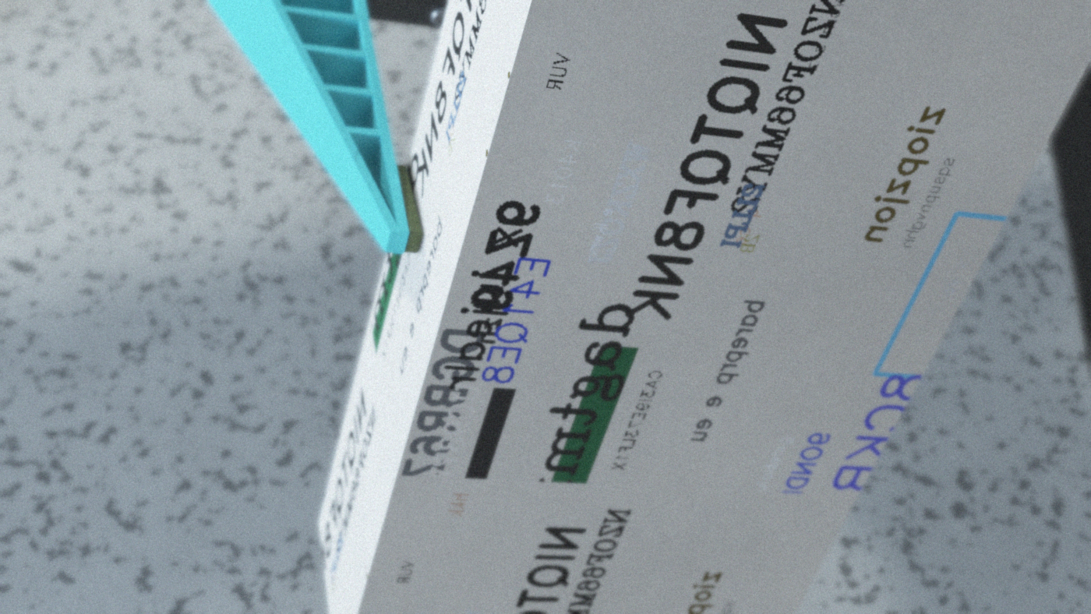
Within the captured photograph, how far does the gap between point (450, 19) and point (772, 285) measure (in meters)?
0.065

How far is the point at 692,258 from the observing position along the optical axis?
0.238m

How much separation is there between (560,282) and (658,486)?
5.1cm

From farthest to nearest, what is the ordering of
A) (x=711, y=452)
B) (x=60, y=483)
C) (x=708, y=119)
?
(x=60, y=483)
(x=711, y=452)
(x=708, y=119)

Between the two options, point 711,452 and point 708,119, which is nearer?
point 708,119

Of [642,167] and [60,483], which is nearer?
[642,167]

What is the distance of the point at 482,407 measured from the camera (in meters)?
0.250

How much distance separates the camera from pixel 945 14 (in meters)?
0.218

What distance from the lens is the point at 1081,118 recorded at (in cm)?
163.7

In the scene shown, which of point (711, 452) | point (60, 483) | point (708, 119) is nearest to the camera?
point (708, 119)

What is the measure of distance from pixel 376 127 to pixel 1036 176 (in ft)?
1.129

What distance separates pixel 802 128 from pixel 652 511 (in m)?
0.080

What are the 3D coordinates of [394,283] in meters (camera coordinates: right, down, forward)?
(-0.026, -0.004, 0.268)

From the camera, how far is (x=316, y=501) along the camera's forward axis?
1.493 feet

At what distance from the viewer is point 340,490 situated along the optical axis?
29.8 cm

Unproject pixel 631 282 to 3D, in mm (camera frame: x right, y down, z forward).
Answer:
(13, -4, 239)

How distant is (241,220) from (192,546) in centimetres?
13.1

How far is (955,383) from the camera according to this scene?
0.485 m

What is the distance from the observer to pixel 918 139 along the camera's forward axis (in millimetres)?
232

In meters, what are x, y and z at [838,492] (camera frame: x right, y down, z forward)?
(0.052, 0.033, 0.280)

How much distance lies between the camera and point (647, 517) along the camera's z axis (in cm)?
27.5

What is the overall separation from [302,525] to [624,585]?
0.184 meters

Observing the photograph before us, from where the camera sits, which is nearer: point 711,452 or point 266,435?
point 711,452
